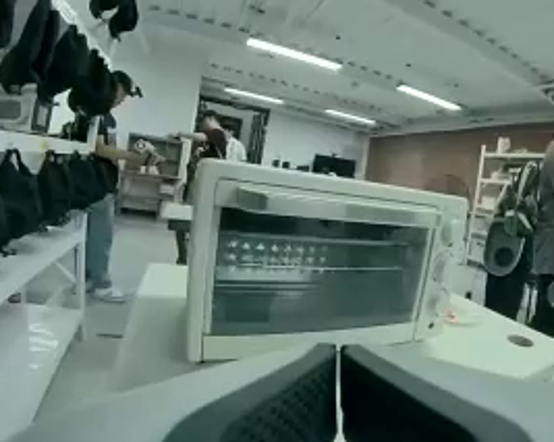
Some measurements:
Q: So how far away from us is the oven located at x=318, y=272 in this picture? Answer in m.
A: The oven located at x=318, y=272 sits about 0.44 m away.
Q: How much distance lies between the spot at pixel x=507, y=131 and the oven located at x=318, y=272, point to point? Answer in m.
A: Best guess: 4.93 m.
Q: Find the distance between the spot at pixel x=461, y=11 and the spot at pixel x=258, y=15. Answer in m.
A: Roughly 2.34 m in a straight line.
Q: Please tell me the depth of the spot at pixel x=507, y=131 as seen from the camera. Answer in m.
A: The camera is 3.78 m from the spot at pixel x=507, y=131.
Q: I'd like the distance from the camera to the spot at pixel x=150, y=206. Answer in m.
A: 4.87 m.
Q: need distance the spot at pixel x=449, y=237 to the spot at pixel x=235, y=299
Answer in m.
A: 0.34 m
Q: What's the distance to the spot at pixel x=111, y=7 from the camera position? Answer in m.
A: The spot at pixel x=111, y=7 sits about 1.09 m away.
Q: Which is farther out, the spot at pixel x=258, y=15 or the spot at pixel x=449, y=237?
A: the spot at pixel x=258, y=15
